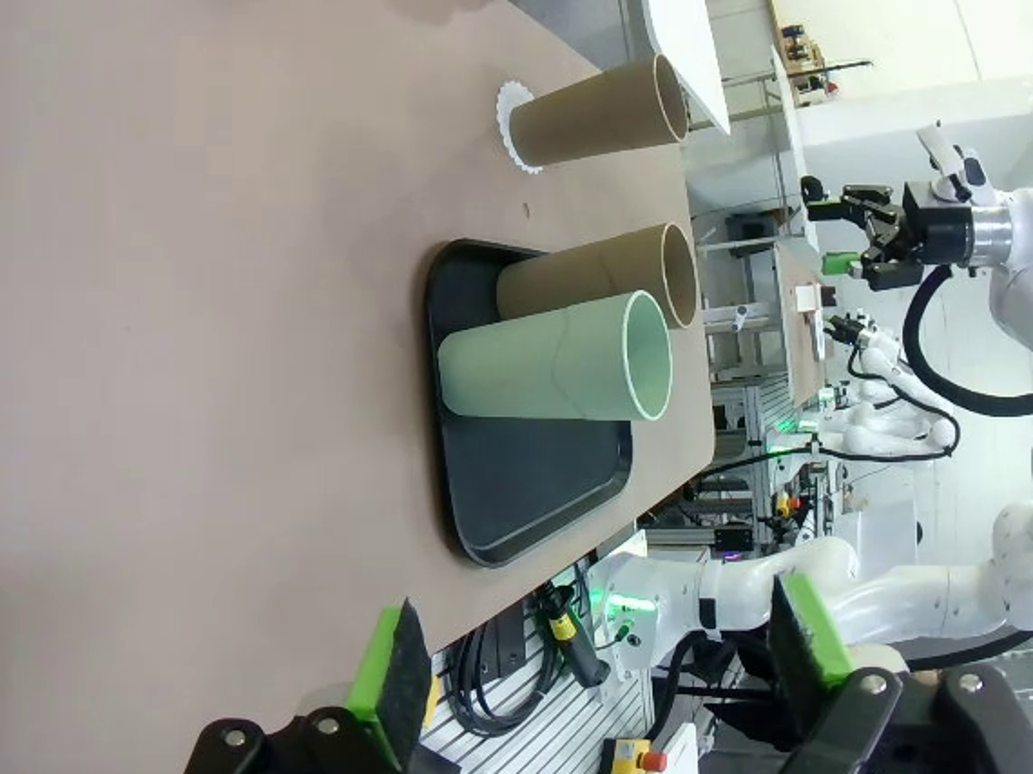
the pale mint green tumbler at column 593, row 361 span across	73 millimeters
